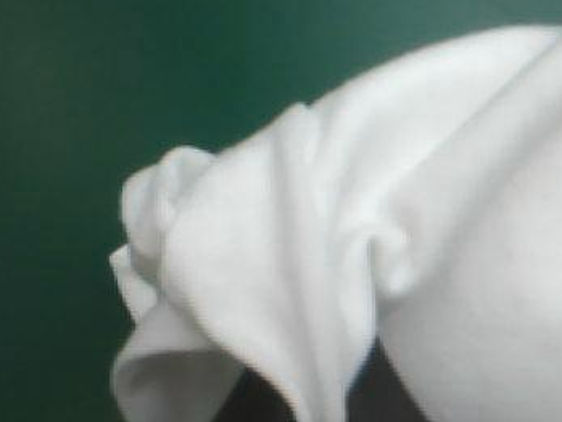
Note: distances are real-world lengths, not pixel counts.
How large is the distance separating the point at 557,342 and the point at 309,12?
8.3cm

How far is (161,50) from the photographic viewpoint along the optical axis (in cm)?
17.2

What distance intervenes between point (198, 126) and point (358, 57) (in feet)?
0.119

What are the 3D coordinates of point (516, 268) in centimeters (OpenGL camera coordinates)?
(3.8, -0.9, -12.7)

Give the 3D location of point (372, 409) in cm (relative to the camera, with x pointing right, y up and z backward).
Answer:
(1.1, -2.3, -9.2)

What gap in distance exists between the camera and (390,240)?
0.121 m

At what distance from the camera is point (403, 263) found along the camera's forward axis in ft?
0.400

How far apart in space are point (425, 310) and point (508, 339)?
1.4 centimetres

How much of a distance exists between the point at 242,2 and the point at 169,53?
19 mm

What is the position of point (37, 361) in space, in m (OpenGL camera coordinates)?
(-0.050, -0.031, -0.170)

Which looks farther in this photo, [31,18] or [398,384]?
[31,18]

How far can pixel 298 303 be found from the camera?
104mm

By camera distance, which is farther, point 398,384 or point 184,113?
point 184,113

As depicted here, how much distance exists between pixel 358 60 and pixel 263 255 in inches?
2.58

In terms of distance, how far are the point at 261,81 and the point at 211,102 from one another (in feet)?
0.038

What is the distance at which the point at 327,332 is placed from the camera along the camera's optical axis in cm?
10.2

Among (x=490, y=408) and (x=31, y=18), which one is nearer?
(x=490, y=408)

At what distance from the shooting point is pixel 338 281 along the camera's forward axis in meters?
0.110

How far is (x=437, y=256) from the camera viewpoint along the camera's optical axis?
0.124 metres

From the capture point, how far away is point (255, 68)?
6.54 inches

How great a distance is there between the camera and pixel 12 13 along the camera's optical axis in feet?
0.596
